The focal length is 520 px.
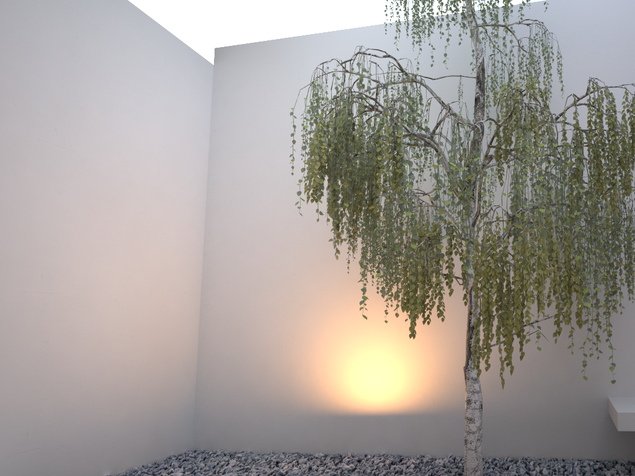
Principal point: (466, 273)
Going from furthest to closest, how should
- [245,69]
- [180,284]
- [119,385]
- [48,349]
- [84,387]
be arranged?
[245,69] > [180,284] > [119,385] > [84,387] > [48,349]

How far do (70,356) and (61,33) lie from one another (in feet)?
6.40

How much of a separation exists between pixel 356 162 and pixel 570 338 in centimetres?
190

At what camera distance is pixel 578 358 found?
3635mm

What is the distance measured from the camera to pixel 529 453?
362 centimetres

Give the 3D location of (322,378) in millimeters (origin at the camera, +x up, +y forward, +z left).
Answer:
(-804, 3985, 1067)

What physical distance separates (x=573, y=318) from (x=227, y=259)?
2.81 m

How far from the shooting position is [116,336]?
11.4 feet

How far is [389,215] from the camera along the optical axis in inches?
127

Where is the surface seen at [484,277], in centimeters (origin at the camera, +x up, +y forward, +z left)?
(-2, 227, -9)

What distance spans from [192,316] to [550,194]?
10.4ft

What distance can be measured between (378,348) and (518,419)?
3.80 ft

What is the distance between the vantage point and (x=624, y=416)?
9.48 ft

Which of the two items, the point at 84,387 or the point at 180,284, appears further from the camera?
the point at 180,284

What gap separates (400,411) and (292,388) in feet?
2.91

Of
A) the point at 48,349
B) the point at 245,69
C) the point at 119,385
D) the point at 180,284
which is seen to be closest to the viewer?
the point at 48,349

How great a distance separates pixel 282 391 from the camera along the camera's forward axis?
404 cm

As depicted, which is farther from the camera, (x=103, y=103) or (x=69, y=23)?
(x=103, y=103)

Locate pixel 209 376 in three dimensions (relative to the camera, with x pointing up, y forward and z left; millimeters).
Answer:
(-828, 4176, 2027)

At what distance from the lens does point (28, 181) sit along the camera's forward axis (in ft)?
9.59

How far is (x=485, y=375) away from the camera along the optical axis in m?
3.74

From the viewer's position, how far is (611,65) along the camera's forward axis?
12.6ft

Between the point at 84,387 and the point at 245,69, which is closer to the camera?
the point at 84,387
